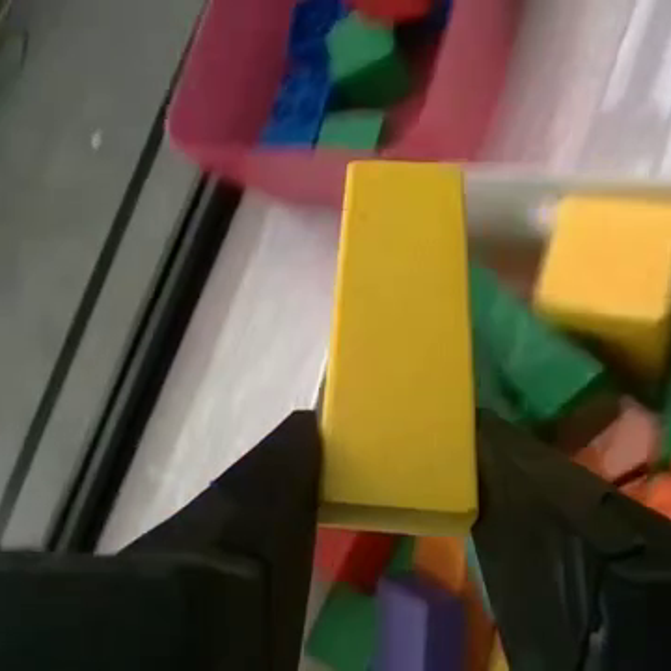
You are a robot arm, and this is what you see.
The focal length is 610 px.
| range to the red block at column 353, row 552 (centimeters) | 18.0 |
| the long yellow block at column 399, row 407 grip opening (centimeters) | 2.3 |
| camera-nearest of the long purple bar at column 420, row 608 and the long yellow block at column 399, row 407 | long yellow block |
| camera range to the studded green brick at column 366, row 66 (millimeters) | 263 |
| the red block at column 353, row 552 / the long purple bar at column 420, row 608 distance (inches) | 1.1 |
